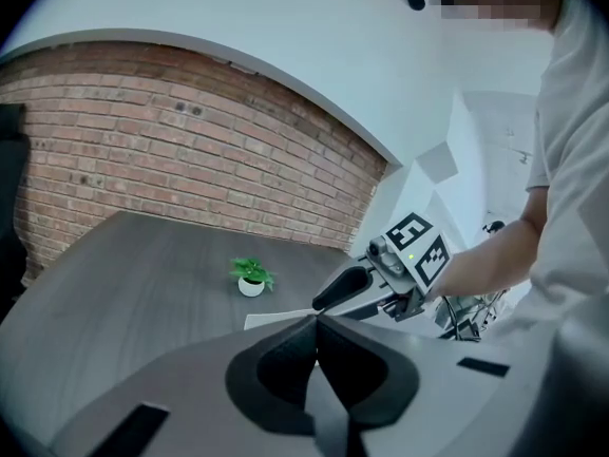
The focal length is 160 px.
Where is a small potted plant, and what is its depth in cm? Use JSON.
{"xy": [254, 278], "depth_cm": 34.5}
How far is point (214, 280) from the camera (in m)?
0.364
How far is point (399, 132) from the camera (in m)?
0.757
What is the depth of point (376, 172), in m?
0.977
